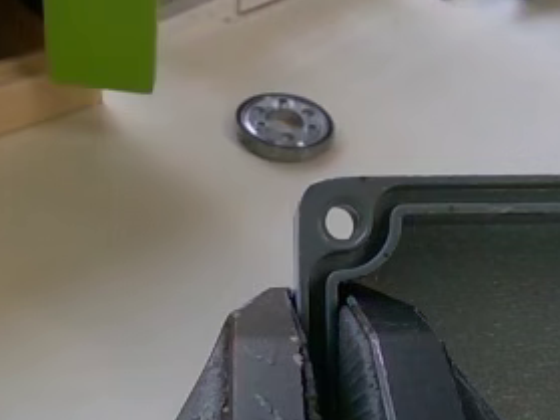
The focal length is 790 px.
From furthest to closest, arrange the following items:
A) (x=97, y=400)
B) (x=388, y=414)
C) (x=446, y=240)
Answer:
(x=97, y=400)
(x=446, y=240)
(x=388, y=414)

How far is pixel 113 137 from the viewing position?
0.348m

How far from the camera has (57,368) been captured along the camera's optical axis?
0.256m

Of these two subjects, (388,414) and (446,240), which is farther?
(446,240)

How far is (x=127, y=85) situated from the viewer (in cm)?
34.4

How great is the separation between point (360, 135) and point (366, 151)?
0.012 metres

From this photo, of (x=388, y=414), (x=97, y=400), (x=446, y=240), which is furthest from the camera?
(x=97, y=400)

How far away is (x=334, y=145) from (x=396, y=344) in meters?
0.294

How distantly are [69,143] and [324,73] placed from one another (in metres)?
0.142

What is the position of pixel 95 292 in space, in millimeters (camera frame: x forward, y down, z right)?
(282, 30, -67)

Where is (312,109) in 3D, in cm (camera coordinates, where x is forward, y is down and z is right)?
(38.1, -4.7, 1.5)

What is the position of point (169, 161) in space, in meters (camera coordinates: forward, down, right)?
(0.343, -0.021, -0.048)

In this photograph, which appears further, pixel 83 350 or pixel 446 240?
pixel 83 350

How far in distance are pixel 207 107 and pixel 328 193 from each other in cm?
29.0

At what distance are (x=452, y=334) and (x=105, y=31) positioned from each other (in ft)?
0.856

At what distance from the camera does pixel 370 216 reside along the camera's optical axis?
0.094 meters

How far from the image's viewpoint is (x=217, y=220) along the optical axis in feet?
1.048

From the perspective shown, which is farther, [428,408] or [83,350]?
[83,350]

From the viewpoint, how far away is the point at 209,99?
1.252ft

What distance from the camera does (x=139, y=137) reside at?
35.2 centimetres

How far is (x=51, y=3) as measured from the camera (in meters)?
0.321

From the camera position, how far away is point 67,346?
0.864ft
